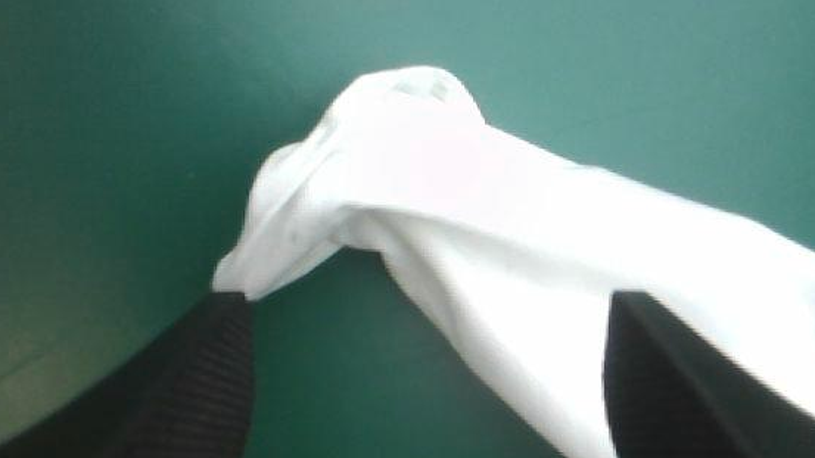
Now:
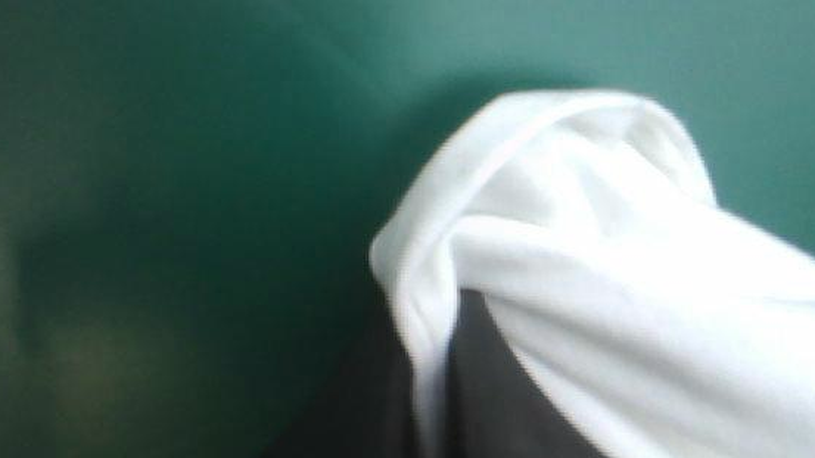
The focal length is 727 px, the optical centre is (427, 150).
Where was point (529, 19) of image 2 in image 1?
[356, 29]
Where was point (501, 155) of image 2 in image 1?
[342, 100]
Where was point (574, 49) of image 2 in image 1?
[383, 45]
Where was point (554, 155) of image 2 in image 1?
[374, 101]
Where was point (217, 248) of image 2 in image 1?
[184, 163]
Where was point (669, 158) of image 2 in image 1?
[443, 103]
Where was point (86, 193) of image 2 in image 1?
[110, 132]
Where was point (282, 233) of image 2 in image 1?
[222, 154]
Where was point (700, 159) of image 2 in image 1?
[461, 104]
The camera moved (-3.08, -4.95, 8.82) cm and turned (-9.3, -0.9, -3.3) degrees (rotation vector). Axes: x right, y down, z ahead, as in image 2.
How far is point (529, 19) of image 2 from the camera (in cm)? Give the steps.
In image 1: (356, 29)
Lens distortion: small
Corrected for the turn = (356, 29) rotated by (9.3, 0.9, 3.3) degrees = (376, -100)
Parallax in x = 376 - 529 = -153 px
Pixels from centre = 376 - 427 = -51 px
Depth = (focal length * move right - pixels from centre * move ahead) / parallax = (727 * (-3.08) - (-51) * 8.82) / (-153) = (-2239.16 - (-449.82)) / (-153) = -1789.34 / (-153) = 11.7 cm
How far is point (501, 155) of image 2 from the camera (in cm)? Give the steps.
In image 1: (342, 100)
Lens distortion: small
Corrected for the turn = (342, 100) rotated by (9.3, 0.9, 3.3) degrees = (358, -25)
Parallax in y = -25 - 155 = -180 px
Pixels from centre = -25 - 150 = -175 px
Depth = (focal length * move down - pixels from centre * move ahead) / parallax = (727 * (-4.95) - (-175) * 8.82) / (-180) = (-3598.65 - (-1543.5)) / (-180) = -2055.15 / (-180) = 11.4 cm
